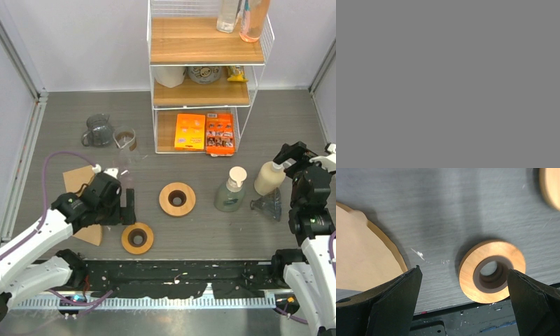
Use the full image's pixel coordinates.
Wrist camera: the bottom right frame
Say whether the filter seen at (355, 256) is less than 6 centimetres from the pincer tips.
nope
